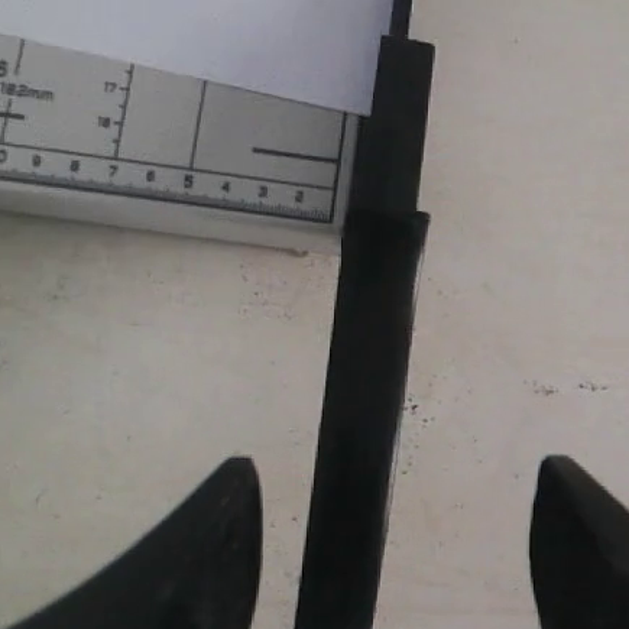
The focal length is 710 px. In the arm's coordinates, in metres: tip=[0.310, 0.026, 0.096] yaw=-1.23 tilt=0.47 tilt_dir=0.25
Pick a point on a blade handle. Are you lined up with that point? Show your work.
Blade handle: at (363, 435)
Going straight down, the gripper lands at: (399, 505)
Error right in the image ≈ -0.007 m
Error up in the image ≈ 0.013 m
Image right, in the arm's axes = (cos(yaw), sin(yaw)) = (cos(-1.23), sin(-1.23)) = (0.334, -0.942)
Image up, in the arm's axes = (-sin(yaw), cos(yaw)) = (0.942, 0.334)
Move = error right * image right + error up * image up = -0.007 * (0.334, -0.942) + 0.013 * (0.942, 0.334) = (0.010, 0.011) m
Target = tip + move = (0.310, 0.026) + (0.010, 0.011) = (0.320, 0.037) m
Length of the move = sqrt(0.010^2 + 0.011^2) = 0.015 m
Lined up (within 0.02 m)? 0.015 < 0.02, so yes
